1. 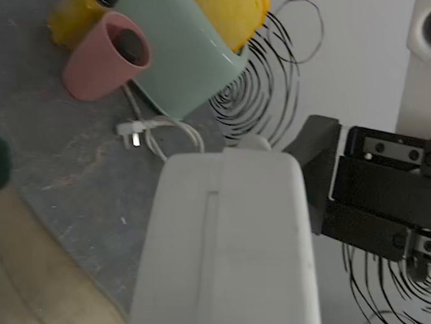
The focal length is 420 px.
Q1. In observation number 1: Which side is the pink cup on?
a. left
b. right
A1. a.

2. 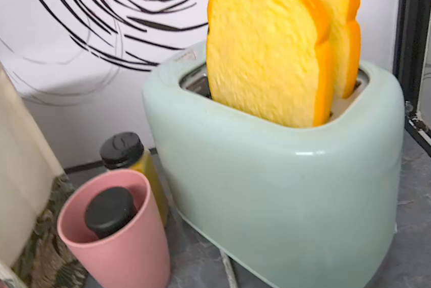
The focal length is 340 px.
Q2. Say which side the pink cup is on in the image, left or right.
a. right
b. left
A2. b.

